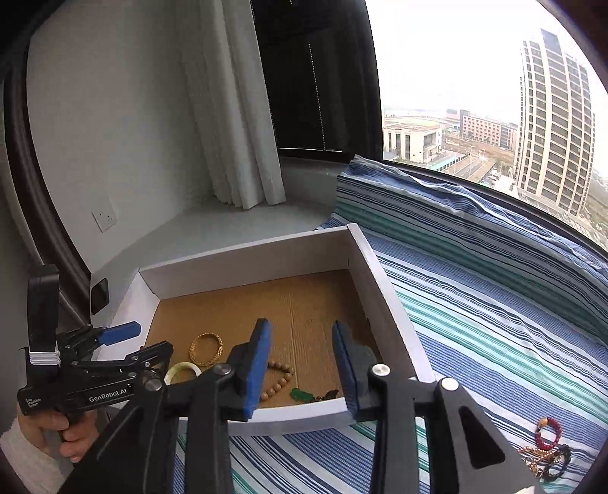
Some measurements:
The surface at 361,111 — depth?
0.536 m
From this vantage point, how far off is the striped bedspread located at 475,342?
0.283 m
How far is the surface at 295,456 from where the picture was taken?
0.214 m
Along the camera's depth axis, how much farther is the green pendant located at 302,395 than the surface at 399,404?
0.218 m
